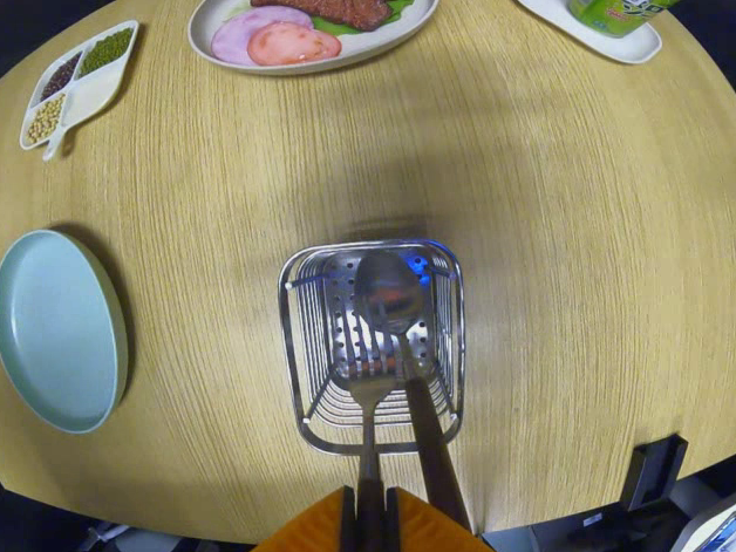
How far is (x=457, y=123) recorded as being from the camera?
24.6 centimetres

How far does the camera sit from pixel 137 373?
0.272m

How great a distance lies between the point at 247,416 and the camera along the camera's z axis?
0.267 meters

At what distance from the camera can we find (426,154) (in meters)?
0.249

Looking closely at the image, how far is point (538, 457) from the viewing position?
10.05 inches

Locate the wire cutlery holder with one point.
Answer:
[302,370]

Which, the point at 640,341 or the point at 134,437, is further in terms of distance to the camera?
the point at 134,437

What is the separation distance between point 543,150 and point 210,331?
28.4cm

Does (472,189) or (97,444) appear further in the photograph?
(97,444)

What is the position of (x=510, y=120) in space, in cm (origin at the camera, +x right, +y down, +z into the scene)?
(10.0, -13.3, 24.4)

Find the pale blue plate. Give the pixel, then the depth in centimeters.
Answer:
(59, 329), 27.1 centimeters

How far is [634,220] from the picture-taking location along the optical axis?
242 mm

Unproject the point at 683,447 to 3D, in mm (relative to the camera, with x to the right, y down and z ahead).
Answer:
(300, 165, 233)

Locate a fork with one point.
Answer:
[369, 370]

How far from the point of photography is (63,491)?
0.996 ft

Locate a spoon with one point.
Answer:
(392, 290)

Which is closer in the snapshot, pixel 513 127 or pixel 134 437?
pixel 513 127

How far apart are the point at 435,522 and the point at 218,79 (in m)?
0.351

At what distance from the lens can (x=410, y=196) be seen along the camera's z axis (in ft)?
0.825

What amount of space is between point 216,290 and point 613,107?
0.351 metres

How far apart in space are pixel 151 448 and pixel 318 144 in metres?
0.325
